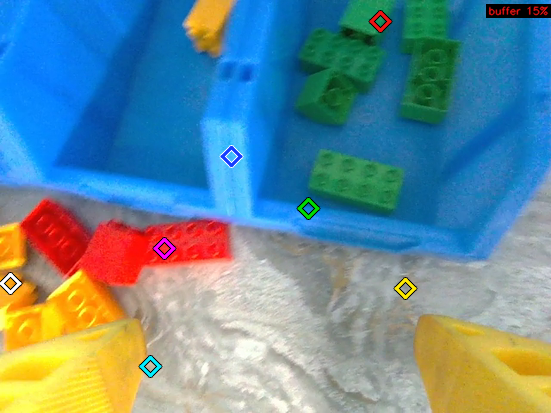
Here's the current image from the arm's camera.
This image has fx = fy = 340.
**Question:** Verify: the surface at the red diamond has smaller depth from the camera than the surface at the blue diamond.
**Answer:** No

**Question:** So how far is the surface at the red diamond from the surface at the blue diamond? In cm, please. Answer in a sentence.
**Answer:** My estimate is 18.0 cm.

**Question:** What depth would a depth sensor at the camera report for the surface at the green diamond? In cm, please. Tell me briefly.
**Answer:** Maybe 21.0 cm.

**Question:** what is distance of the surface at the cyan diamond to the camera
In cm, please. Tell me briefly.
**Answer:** About 25.1 cm.

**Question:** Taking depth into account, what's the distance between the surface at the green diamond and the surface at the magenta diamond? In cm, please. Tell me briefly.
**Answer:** roughly 11.6 cm

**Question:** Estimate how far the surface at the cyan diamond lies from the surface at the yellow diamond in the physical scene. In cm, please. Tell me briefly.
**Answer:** Best guess: 19.9 cm.

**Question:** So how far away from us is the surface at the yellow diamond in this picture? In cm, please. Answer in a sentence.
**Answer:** The depth is 24.4 cm.

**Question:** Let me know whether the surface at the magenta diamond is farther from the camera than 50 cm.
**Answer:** No

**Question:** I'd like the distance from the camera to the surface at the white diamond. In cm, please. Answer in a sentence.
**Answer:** It's roughly 26.7 cm from the lens.

